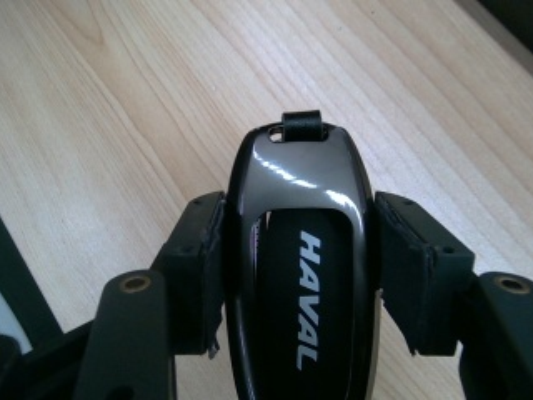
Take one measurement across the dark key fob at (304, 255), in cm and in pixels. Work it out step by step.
Actual size ≈ 3.4 cm
Endpoints: (226, 259), (369, 253)
Size in pixels = √((369 - 226)² + (259 - 253)²) = 143 px
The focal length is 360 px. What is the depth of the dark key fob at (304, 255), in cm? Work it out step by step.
Distance from the camera = focal length · actual size / size in pixels = 360 · 3.4 / 143 = 8.6 cm
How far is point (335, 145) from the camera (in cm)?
9.4
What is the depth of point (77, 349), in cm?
6.3
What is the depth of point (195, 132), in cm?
18.9
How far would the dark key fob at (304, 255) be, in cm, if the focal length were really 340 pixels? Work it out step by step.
Distance from the camera = focal length · actual size / size in pixels = 340 · 3.4 / 143 = 8.1 cm
